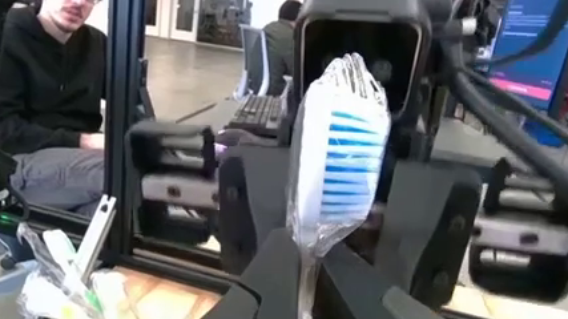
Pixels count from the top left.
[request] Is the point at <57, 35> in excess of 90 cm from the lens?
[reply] yes
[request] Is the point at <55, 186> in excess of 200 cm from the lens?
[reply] no
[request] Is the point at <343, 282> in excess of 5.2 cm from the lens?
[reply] yes
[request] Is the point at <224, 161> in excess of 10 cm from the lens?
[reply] yes
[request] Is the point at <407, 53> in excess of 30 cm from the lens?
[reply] no
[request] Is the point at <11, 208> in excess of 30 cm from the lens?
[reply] yes
